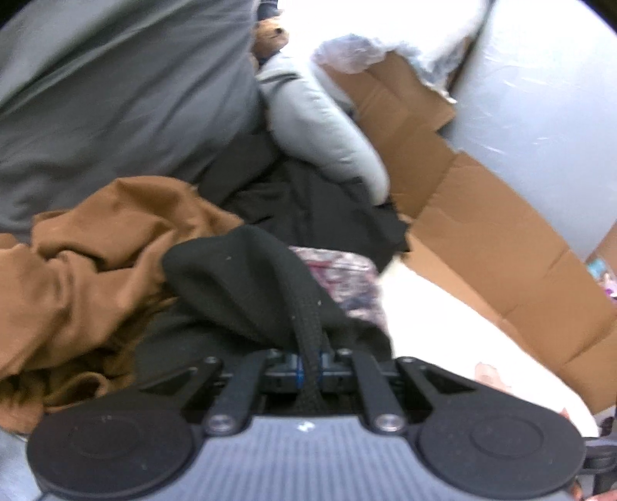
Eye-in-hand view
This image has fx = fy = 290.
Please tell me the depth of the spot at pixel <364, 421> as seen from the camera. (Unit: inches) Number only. 2.4
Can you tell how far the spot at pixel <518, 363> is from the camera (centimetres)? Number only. 37.6
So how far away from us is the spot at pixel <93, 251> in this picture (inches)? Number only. 7.2
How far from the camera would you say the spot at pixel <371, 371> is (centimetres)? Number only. 8.6
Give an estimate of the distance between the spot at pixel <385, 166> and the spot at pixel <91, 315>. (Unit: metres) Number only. 0.530
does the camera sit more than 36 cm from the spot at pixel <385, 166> Yes.
